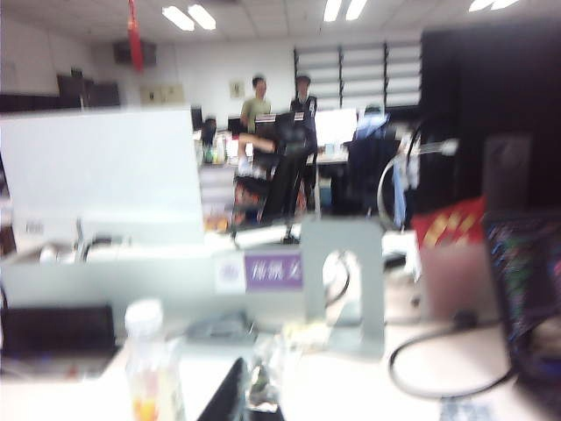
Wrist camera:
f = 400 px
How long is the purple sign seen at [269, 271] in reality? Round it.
Roughly 11 cm at its longest.

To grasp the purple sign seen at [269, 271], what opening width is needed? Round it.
Looks like 7 cm.

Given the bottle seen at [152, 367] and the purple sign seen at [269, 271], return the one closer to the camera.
The bottle is closer to the camera.

